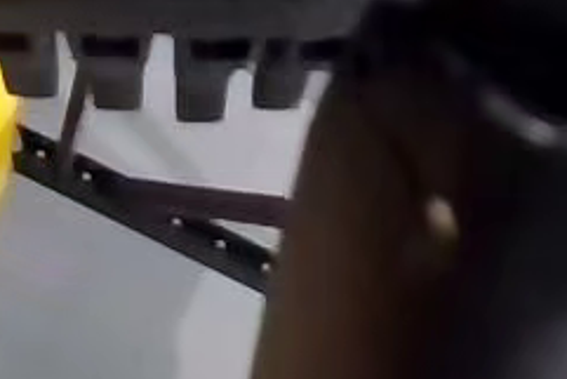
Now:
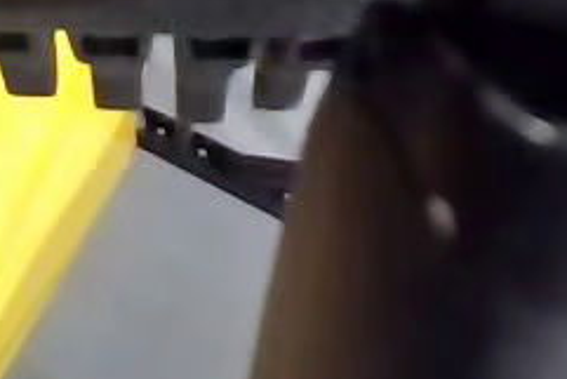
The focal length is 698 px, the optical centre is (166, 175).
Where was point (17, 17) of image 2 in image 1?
on the gripper
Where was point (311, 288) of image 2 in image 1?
on the gripper
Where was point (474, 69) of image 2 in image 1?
on the gripper
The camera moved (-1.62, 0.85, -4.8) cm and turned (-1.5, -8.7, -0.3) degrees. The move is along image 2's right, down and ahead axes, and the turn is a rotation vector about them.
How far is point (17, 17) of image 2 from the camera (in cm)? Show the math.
Match in image 1: it moves with the camera, so can't triangulate
Estimated depth ≈ 7.5 cm
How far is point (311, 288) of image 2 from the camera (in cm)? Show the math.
Match in image 1: it moves with the camera, so can't triangulate
Estimated depth ≈ 6.5 cm
